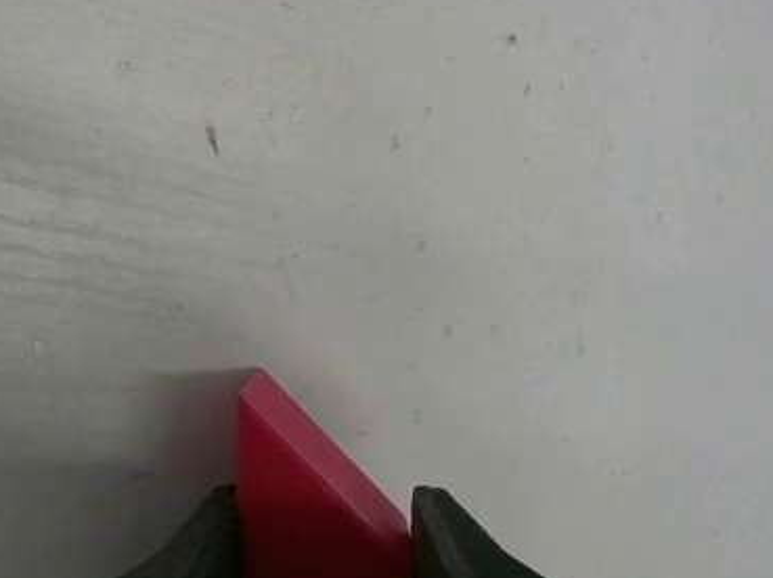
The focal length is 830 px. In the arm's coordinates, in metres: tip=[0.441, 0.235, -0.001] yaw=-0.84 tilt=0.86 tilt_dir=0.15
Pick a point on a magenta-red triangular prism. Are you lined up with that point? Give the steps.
Magenta-red triangular prism: at (296, 553)
Going straight down, the gripper lands at: (331, 486)
Offset right in the picture ~ -0.015 m
Offset up in the picture ~ -0.006 m
Picture right, in the arm's axes = (cos(yaw), sin(yaw)) = (cos(-0.84), sin(-0.84)) = (0.667, -0.745)
Picture up, in the arm's axes = (-sin(yaw), cos(yaw)) = (0.745, 0.667)
Move = offset right * picture right + offset up * picture up = -0.015 * (0.667, -0.745) + (-0.006) * (0.745, 0.667) = (-0.014, 0.007) m
Target = tip + move = (0.441, 0.235) + (-0.014, 0.007) = (0.427, 0.242) m
Length of the move = sqrt((-0.014)**2 + 0.007**2) = 0.016 m
Lined up (within 0.02 m)? 0.016 < 0.02, so yes
